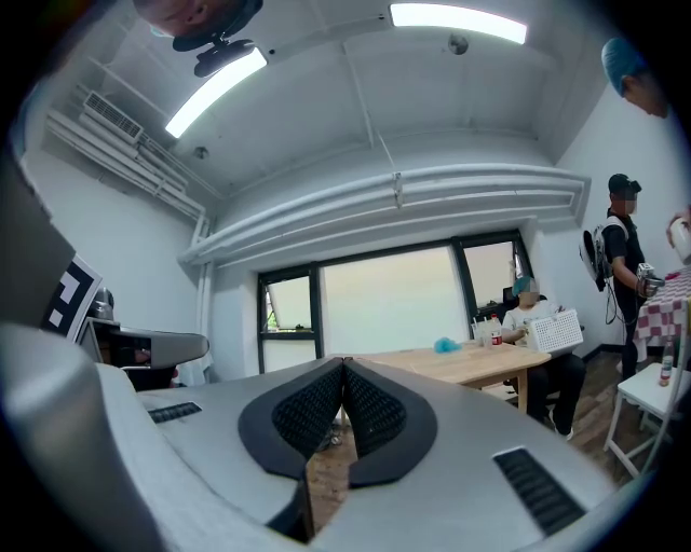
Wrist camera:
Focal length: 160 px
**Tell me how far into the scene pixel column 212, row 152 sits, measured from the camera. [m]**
1.52 metres or so.

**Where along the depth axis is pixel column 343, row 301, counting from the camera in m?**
About 1.84 metres.

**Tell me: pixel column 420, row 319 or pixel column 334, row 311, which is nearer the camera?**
Looks like pixel column 420, row 319.

